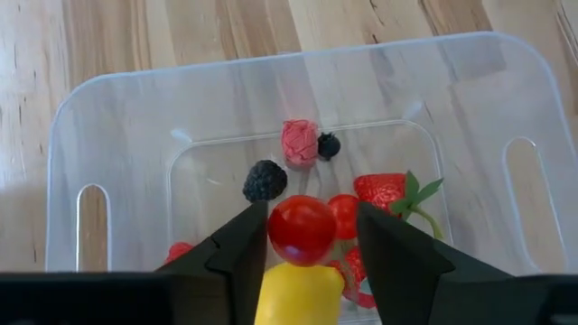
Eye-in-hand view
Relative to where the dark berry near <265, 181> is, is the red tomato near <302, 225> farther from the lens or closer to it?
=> Closer.
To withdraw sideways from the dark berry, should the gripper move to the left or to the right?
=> Right.
